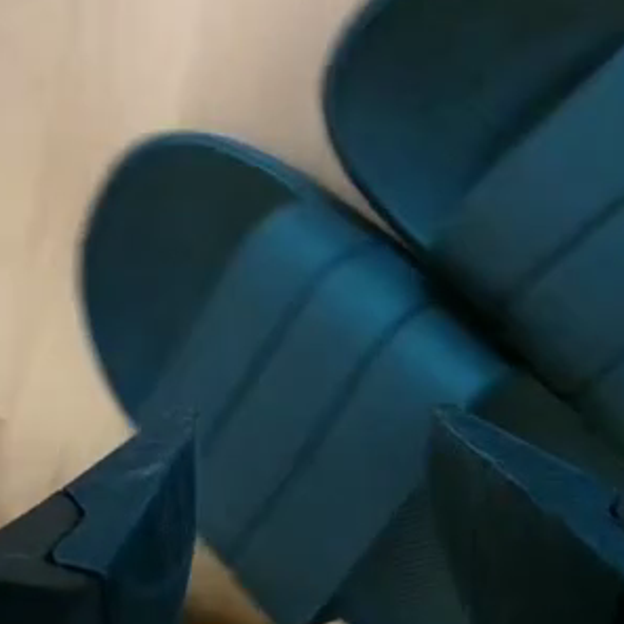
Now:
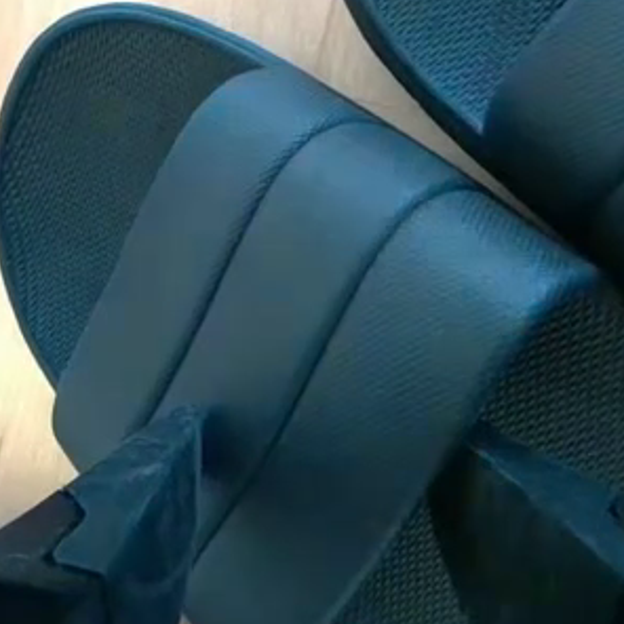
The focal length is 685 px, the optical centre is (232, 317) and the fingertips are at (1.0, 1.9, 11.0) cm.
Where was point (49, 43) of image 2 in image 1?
[132, 161]
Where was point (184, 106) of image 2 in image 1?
[240, 218]
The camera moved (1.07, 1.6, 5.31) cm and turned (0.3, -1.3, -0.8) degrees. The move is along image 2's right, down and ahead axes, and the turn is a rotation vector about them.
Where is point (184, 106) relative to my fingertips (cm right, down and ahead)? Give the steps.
Same point in image 1: (240, 218)
Lens distortion: small
Without the rotation = (240, 218) rotated by (-0.3, 1.3, 0.8) degrees = (257, 222)
Parallax in y = 222 - 106 = 116 px
Pixels from centre = 222 - 317 = -95 px
Depth = (focal length × move down - pixels from centre × move ahead) / parallax = (685 × 1.6 - (-95) × 5.31) / 116 = (1096 - (-504.45)) / 116 = 1600.45 / 116 = 13.8 cm
Right of the camera = (x - centre x) × depth / focal length = (184 - 232) × 13.8 / 685 = -1.0 cm
Down from the camera = (y - centre y) × depth / focal length = (106 - 317) × 13.8 / 685 = -4.3 cm
From the fingertips = (right, down, depth) - fingertips = (-1.0, -4.3, 13.8) - (1.0, 1.9, 11.0) = (-2.0, -6.2, 2.8) cm
Between the fingers? no
